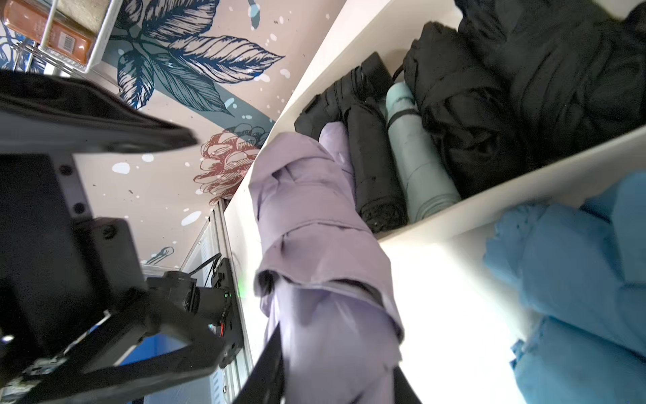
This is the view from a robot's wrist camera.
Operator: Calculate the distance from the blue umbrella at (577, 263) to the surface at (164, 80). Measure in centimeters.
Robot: 67.1 centimeters
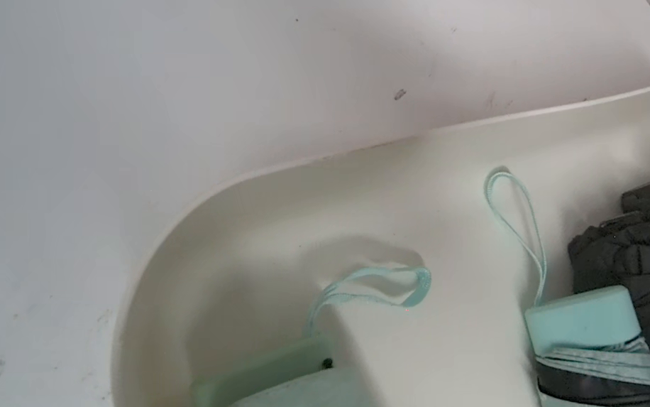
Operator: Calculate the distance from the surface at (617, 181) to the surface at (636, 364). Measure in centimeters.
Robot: 14.1 centimeters
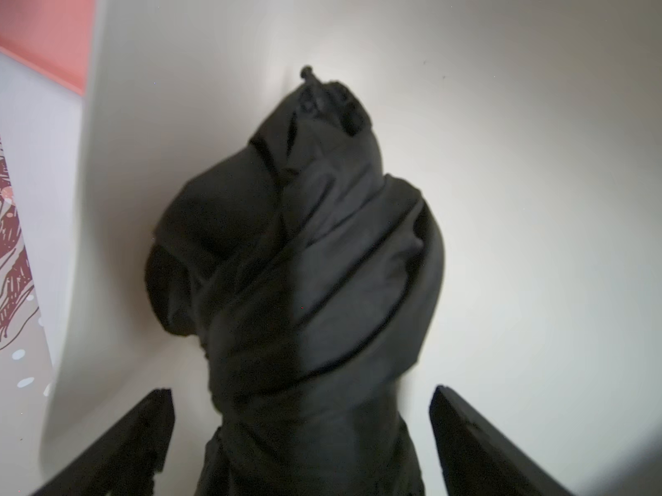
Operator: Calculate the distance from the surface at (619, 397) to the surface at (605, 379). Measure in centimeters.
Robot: 0.7 centimeters
